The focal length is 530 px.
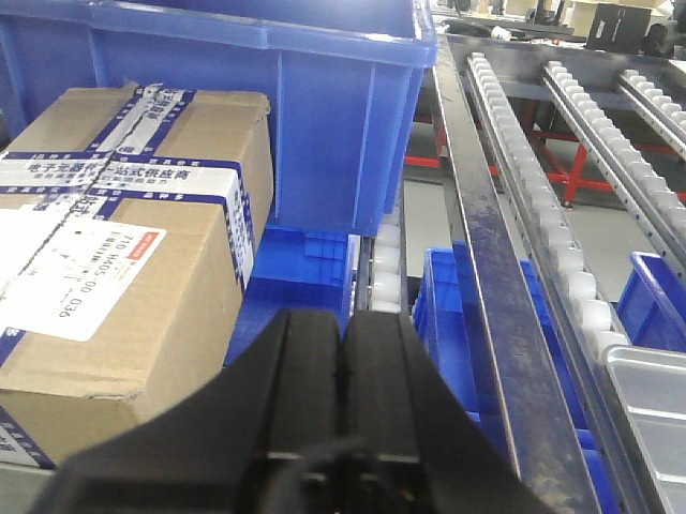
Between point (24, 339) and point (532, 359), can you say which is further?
point (532, 359)

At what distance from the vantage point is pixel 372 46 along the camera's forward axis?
1.126 feet

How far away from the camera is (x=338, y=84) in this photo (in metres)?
0.362

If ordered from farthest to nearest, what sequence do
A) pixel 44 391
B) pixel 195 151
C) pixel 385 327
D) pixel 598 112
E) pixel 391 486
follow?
pixel 598 112
pixel 195 151
pixel 44 391
pixel 385 327
pixel 391 486

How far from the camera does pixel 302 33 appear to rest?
34.1 cm

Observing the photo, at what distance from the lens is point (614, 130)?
77.7cm

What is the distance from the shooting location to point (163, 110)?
0.356 metres

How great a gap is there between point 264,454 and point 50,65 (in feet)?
1.277

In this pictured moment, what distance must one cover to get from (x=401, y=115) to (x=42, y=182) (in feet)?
0.775

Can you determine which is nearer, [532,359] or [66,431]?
[66,431]

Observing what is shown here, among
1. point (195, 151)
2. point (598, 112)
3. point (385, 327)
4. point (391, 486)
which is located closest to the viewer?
point (391, 486)

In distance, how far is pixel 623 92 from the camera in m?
0.994

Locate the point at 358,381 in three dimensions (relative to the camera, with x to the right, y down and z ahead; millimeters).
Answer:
(5, 25, 90)

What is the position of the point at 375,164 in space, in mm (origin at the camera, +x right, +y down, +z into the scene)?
(35, -53, 406)

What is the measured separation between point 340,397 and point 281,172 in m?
0.338

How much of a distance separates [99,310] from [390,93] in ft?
0.780

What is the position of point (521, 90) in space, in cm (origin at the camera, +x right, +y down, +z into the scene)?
(37.2, -27.6, 103.2)

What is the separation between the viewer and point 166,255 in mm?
250

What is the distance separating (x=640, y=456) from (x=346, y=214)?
0.256 meters

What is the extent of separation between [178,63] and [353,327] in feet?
1.022

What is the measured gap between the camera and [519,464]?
0.893ft

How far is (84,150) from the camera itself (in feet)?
1.034
